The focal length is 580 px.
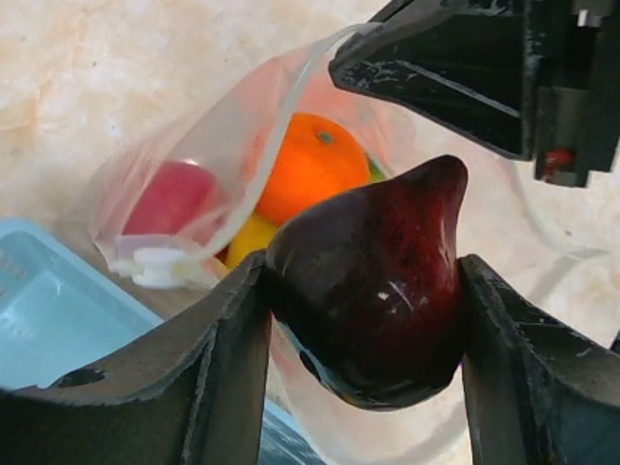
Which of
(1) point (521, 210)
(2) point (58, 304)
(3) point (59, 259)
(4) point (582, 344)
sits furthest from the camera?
(1) point (521, 210)

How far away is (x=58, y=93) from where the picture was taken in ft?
1.409

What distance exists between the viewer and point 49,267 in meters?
0.388

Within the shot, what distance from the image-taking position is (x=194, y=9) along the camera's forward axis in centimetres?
47.1

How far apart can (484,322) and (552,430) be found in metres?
0.038

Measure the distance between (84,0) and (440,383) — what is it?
17.46 inches

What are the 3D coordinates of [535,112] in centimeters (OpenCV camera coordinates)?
(6.4, -3.4, 15.6)

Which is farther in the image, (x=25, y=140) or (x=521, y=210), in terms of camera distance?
(x=521, y=210)

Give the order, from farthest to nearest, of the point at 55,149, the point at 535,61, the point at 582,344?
the point at 55,149
the point at 535,61
the point at 582,344

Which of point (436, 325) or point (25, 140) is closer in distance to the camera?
point (436, 325)

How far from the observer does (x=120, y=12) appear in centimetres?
45.7

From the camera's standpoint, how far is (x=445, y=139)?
0.489 m

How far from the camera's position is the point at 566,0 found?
0.120 meters

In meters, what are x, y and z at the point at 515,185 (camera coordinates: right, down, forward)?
(0.182, -0.041, 0.493)

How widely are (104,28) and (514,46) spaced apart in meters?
0.378

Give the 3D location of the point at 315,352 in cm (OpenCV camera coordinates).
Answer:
(0.1, 2.4, 12.1)

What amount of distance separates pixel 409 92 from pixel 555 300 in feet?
1.117

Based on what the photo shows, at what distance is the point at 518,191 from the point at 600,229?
0.087 meters

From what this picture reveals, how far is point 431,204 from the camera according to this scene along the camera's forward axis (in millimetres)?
128

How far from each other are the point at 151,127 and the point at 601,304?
1.305 ft

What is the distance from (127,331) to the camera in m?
0.396

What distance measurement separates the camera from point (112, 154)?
42.7cm

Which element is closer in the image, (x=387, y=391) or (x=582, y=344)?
(x=582, y=344)
